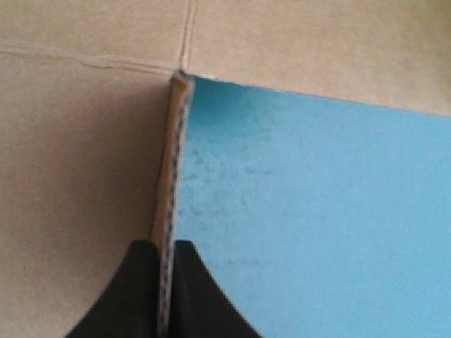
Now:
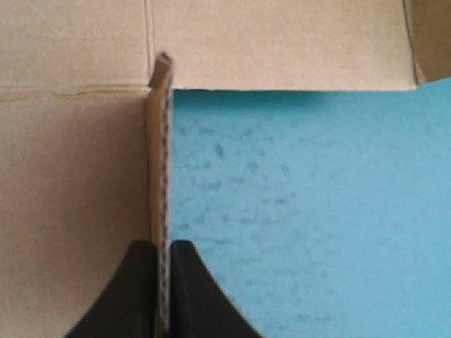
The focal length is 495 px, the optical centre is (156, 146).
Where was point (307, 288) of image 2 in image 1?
[251, 142]
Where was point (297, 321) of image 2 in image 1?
[242, 167]
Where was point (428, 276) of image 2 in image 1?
[348, 137]
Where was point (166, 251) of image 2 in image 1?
on the gripper
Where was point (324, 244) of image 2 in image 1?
[265, 108]
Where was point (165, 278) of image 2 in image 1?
on the gripper
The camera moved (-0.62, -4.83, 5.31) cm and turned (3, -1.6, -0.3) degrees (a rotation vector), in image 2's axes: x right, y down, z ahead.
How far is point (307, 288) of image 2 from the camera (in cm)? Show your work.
In image 1: (251, 142)
Lens distortion: small
Corrected for the turn = (251, 142) rotated by (-3, 1.6, 0.3) degrees = (265, 169)
Shift in y = 169 − 288 = -119 px
Pixels from centre = 169 − 146 = 23 px
Depth = (focal length × move down − pixels from centre × move ahead) / shift = (495 × (-4.83) − 23 × 5.31) / (-119) = (-2390.85 − 122.13) / (-119) = -2512.98 / (-119) = 21.1 cm
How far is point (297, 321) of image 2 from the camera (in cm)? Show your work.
In image 1: (242, 167)
Lens distortion: small
Corrected for the turn = (242, 167) rotated by (-3, 1.6, 0.3) degrees = (256, 194)
Shift in y = 194 − 321 = -127 px
Pixels from centre = 194 − 146 = 48 px
Depth = (focal length × move down − pixels from centre × move ahead) / shift = (495 × (-4.83) − 48 × 5.31) / (-127) = (-2390.85 − 254.88) / (-127) = -2645.73 / (-127) = 20.8 cm
